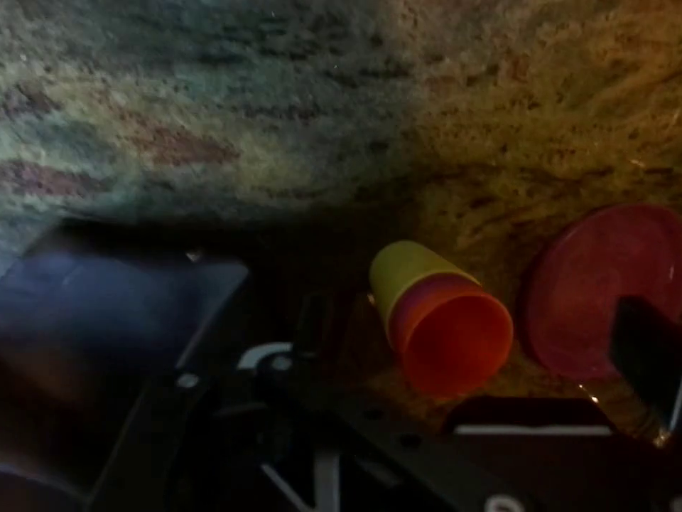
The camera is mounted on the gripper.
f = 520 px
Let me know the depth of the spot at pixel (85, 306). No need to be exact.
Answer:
Roughly 0.37 m.
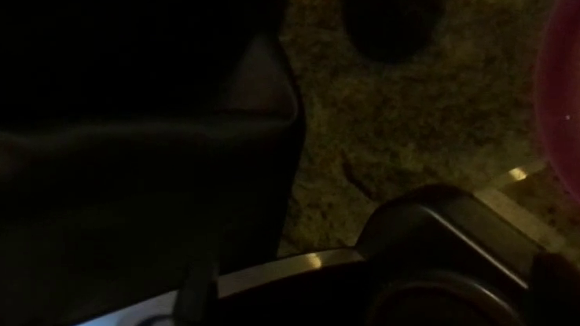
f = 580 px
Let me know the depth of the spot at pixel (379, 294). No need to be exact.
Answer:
Roughly 0.39 m.
